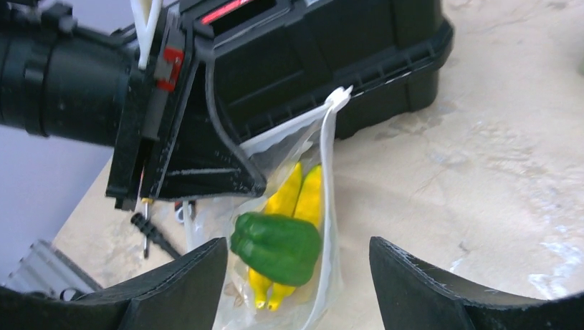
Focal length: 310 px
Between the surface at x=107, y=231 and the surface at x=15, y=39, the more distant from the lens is the surface at x=107, y=231.
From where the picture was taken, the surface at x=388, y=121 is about 17in away.
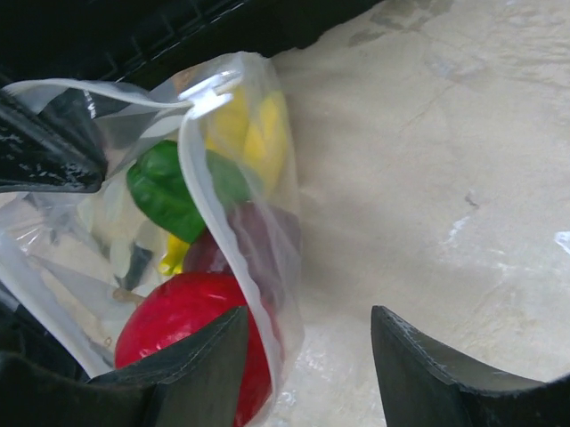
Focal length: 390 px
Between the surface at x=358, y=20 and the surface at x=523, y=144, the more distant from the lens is the surface at x=358, y=20.
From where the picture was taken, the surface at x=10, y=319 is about 19in away.
